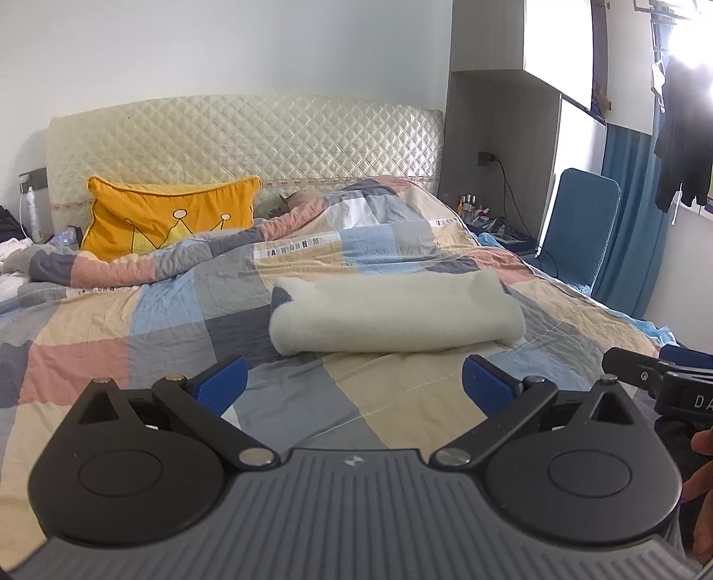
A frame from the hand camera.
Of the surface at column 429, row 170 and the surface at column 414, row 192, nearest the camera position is the surface at column 414, row 192.
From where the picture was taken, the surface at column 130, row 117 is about ninety-three centimetres away.
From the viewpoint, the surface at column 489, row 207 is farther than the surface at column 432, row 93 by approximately twenty-six centimetres.
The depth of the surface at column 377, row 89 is one hundred forty-one centimetres.
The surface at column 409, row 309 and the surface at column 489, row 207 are one hundred forty-four centimetres apart.
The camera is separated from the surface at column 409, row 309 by fifty-nine centimetres.
